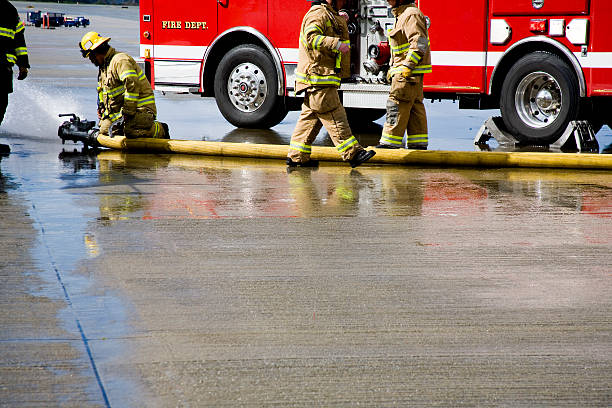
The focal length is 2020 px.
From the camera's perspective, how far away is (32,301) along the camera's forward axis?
30.8 ft

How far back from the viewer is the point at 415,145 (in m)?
19.0

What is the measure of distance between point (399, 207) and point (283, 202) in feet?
2.94

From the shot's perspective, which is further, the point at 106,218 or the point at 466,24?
the point at 466,24

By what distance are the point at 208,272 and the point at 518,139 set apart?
36.2ft

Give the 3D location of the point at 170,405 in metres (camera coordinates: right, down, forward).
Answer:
(-0.47, 0.69, 6.94)

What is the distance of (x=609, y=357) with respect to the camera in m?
8.06

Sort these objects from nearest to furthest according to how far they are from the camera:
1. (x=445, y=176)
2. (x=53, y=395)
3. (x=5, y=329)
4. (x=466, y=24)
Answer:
1. (x=53, y=395)
2. (x=5, y=329)
3. (x=445, y=176)
4. (x=466, y=24)

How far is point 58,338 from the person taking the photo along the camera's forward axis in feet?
27.3

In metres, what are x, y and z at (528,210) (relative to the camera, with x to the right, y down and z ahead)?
(1.57, 0.05, 14.24)

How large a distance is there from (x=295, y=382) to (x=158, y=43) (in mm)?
17380

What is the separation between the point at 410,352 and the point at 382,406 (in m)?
1.14

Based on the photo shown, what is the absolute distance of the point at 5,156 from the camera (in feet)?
63.5

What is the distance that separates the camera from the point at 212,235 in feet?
40.6

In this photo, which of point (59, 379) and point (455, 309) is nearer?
point (59, 379)

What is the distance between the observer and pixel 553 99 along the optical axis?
2056 cm

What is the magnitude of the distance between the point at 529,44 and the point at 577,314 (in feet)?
37.4

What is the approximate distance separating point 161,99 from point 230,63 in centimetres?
949

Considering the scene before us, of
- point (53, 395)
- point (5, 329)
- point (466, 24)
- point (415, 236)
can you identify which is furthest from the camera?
point (466, 24)

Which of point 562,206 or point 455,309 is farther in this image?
point 562,206

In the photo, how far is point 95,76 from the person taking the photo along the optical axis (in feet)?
132

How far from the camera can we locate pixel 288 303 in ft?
31.0

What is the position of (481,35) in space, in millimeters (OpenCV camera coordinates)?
(1797, -1726, 20687)
